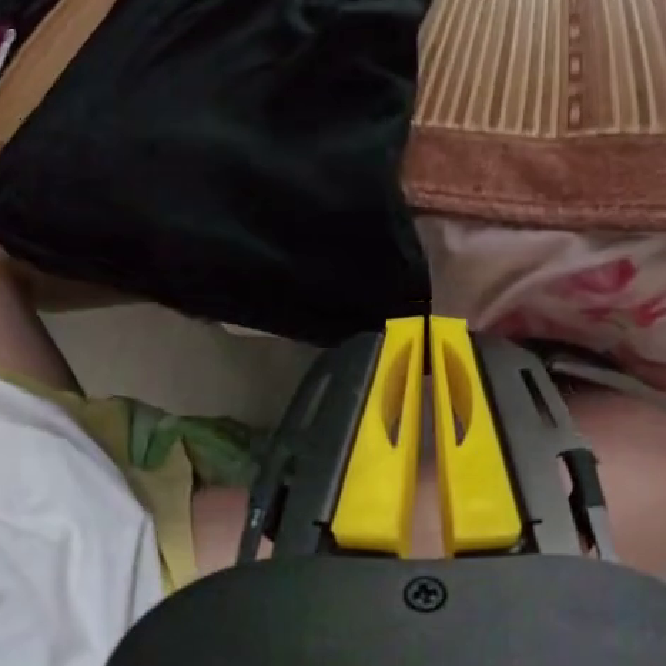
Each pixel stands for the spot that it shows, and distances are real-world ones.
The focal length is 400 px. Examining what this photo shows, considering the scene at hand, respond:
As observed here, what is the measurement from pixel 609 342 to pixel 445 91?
24.8 centimetres

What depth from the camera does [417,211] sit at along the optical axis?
0.883ft

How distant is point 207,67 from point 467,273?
36.1 cm

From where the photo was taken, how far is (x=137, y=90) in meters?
0.41

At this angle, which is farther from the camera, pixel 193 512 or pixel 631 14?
pixel 193 512

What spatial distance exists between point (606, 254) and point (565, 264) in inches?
1.14

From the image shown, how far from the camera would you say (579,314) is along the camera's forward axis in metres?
0.25

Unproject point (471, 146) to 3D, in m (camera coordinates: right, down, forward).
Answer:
(0.098, -0.136, 0.257)

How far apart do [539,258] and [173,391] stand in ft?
3.67

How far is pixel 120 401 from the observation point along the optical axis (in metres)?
0.67

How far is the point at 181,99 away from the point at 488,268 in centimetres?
35.9

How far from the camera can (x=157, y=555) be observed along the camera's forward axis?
1.211 ft

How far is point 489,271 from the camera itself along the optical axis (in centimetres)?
26.0

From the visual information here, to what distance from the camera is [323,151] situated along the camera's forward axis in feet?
0.96

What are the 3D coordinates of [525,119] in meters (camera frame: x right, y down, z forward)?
(0.140, -0.160, 0.245)

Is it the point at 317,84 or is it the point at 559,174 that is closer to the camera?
the point at 559,174

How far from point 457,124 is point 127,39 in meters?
0.54

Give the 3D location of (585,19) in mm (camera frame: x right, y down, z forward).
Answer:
(211, -277, 231)

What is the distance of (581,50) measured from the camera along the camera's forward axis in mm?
230

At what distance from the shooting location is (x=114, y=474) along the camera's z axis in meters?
0.40

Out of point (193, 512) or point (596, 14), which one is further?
point (193, 512)
